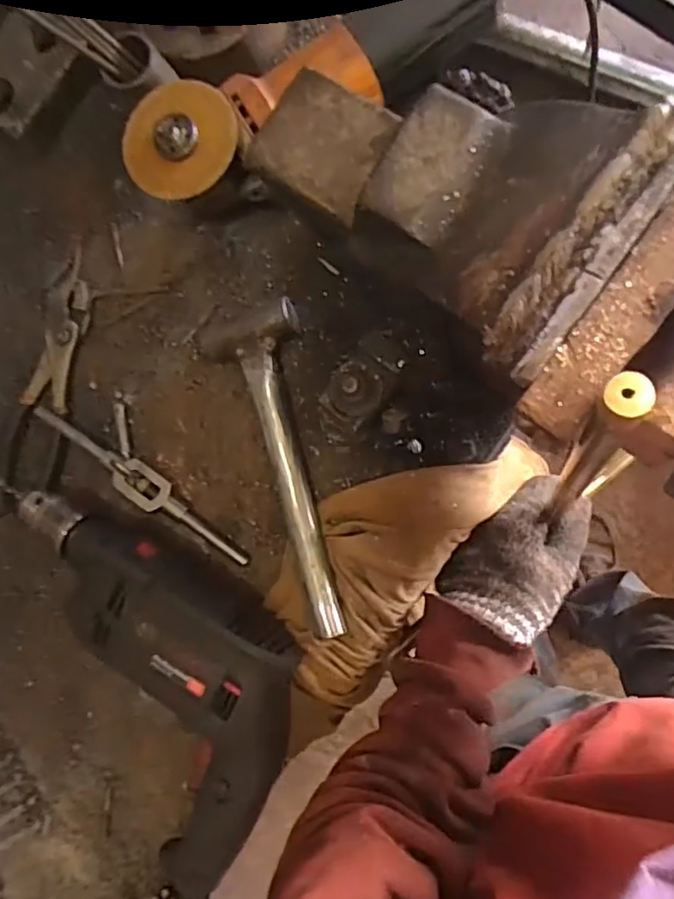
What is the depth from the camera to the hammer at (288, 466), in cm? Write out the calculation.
Edges: (218, 323), (344, 634)
Actual size across the line of sight ~ 25.1 cm
Size in pixels = sqrt((344 - 218)**2 + (634 - 323)**2) = 336 px
Focal length ~ 600 px
Distance = focal length * actual size / size in pixels = 600 * 25.1 / 336 = 44.8 cm
